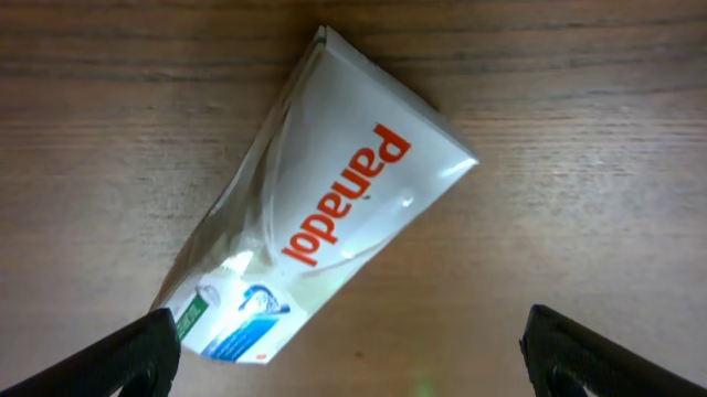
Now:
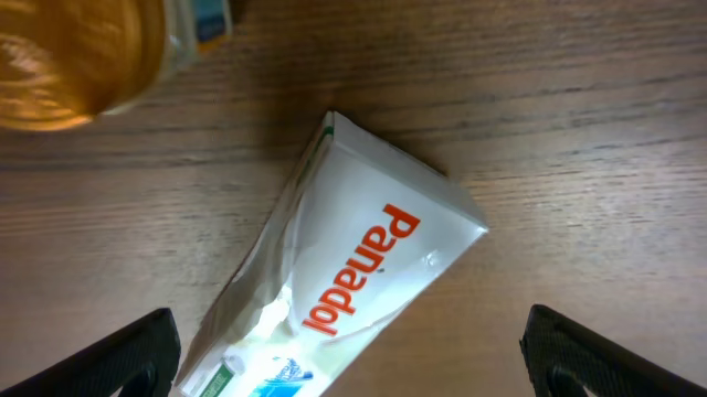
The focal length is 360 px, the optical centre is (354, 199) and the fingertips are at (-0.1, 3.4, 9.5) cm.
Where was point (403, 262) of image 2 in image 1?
[390, 190]
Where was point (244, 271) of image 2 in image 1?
[223, 202]
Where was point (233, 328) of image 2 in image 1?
[209, 256]
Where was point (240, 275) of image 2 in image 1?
[218, 206]
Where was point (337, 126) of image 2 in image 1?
[330, 37]
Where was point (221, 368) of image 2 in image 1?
[195, 299]
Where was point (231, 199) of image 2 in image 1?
[211, 123]
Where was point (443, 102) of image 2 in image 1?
[442, 28]
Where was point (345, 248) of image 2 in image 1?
[331, 170]
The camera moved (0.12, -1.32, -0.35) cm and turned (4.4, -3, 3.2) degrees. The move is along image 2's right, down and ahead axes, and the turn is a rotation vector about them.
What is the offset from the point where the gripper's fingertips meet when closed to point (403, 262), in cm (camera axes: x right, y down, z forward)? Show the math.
Match in image 1: (390, 190)
Lens distortion: small
Corrected for the turn = (390, 190) rotated by (-4.4, 3, -3.2) degrees = (409, 215)
Shift in y = 215 − 262 = -47 px
Pixels from centre = 215 − 199 = 16 px
Depth = (focal length × move down − pixels from centre × move ahead) / shift = (360 × (-1.32) − 16 × (-0.35)) / (-47) = (-475.2 − (-5.6)) / (-47) = -469.6 / (-47) = 10.0 cm
Right of the camera = (x − centre x) × depth / focal length = (403 − 354) × 10.0 / 360 = 1.4 cm
Down from the camera = (y − centre y) × depth / focal length = (262 − 199) × 10.0 / 360 = 1.8 cm
Offset = (right, down, depth) − fingertips = (1.4, 1.8, 10.0) − (-0.1, 3.4, 9.5) = (1.5, -1.6, 0.5) cm
Between the fingers? maybe
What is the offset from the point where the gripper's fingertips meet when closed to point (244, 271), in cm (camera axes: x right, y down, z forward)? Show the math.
Match in image 1: (223, 202)
Lens distortion: small
Corrected for the turn = (223, 202) rotated by (-4.4, 3, -3.2) degrees = (245, 236)
Shift in y = 236 − 271 = -35 px
Pixels from centre = 236 − 199 = 37 px
Depth = (focal length × move down − pixels from centre × move ahead) / shift = (360 × (-1.32) − 37 × (-0.35)) / (-35) = (-475.2 − (-12.95)) / (-35) = -462.25 / (-35) = 13.2 cm
Right of the camera = (x − centre x) × depth / focal length = (244 − 354) × 13.2 / 360 = -4.0 cm
Down from the camera = (y − centre y) × depth / focal length = (271 − 199) × 13.2 / 360 = 2.6 cm
Offset = (right, down, depth) − fingertips = (-4.0, 2.6, 13.2) − (-0.1, 3.4, 9.5) = (-3.9, -0.8, 3.7) cm
Between the fingers? no
